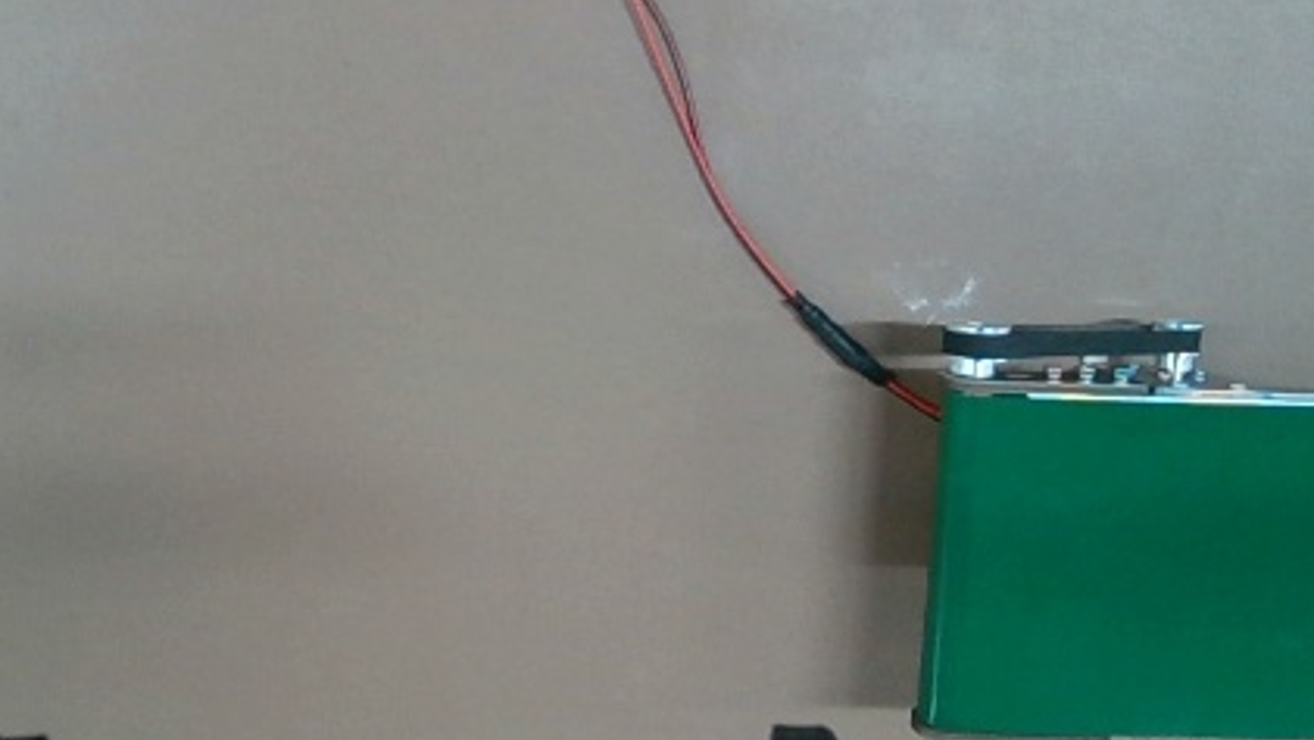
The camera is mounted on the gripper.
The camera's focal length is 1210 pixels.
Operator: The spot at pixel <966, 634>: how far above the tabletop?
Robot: 6.8 centimetres
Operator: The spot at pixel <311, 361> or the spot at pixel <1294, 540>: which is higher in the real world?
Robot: the spot at pixel <1294, 540>
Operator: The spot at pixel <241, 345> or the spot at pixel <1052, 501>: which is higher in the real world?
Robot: the spot at pixel <1052, 501>
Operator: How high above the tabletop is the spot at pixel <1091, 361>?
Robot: 5.1 centimetres
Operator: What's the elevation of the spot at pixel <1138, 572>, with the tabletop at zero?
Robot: 7.0 centimetres
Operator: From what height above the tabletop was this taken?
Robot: 55.7 centimetres
